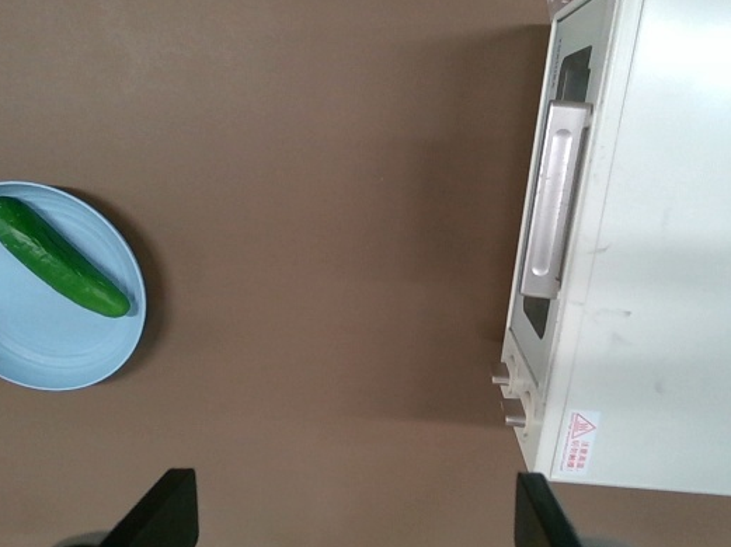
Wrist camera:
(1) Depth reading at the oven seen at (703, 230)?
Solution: 33.6 centimetres.
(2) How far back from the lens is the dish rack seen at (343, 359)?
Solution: No dish rack visible.
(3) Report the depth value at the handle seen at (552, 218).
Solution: 35.9 centimetres.
